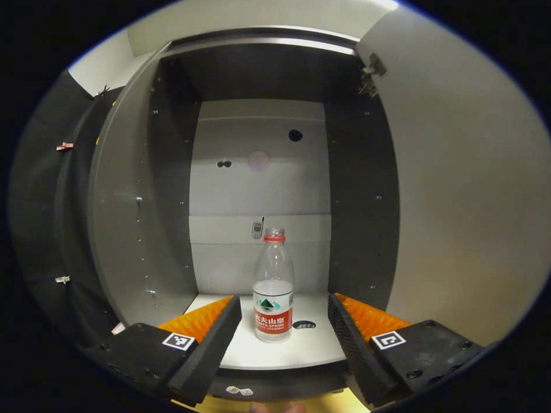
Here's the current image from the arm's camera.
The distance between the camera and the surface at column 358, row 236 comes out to 0.30 metres.
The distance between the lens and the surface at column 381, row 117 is 0.21 metres.
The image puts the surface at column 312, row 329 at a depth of 0.28 metres.
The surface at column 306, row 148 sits 0.45 metres from the camera.
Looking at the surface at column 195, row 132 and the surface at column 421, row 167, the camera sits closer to the surface at column 421, row 167.
